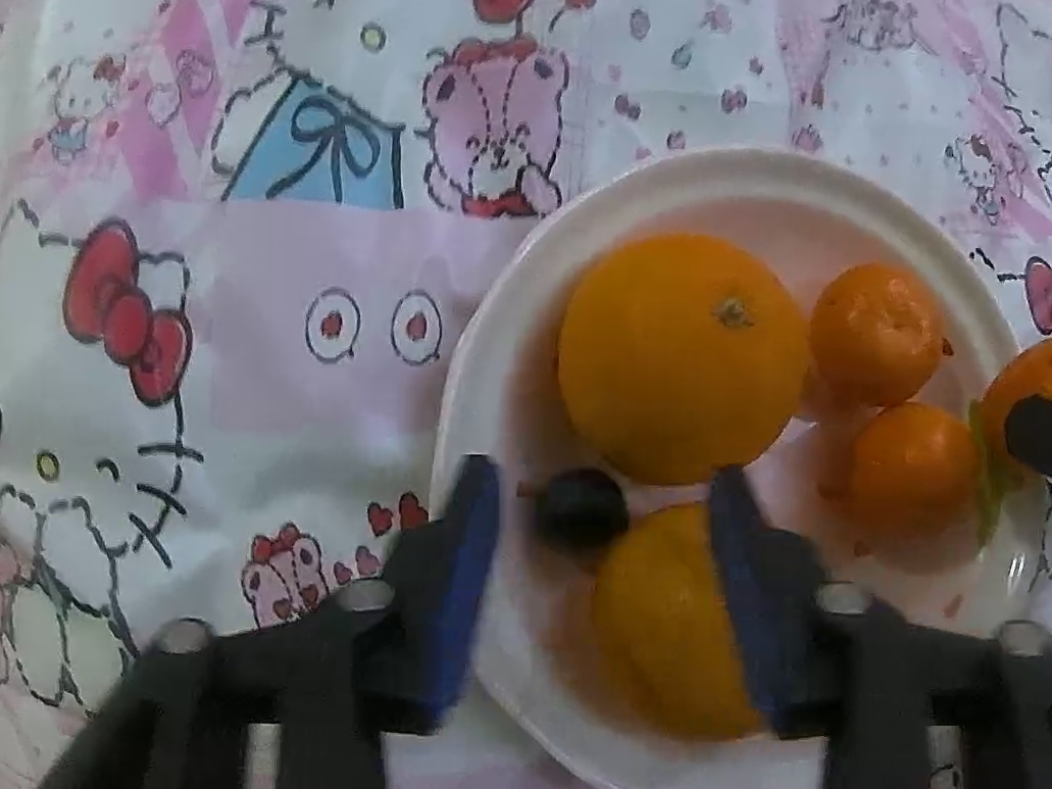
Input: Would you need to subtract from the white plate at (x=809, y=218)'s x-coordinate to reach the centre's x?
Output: yes
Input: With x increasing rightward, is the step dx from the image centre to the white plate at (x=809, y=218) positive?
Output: yes
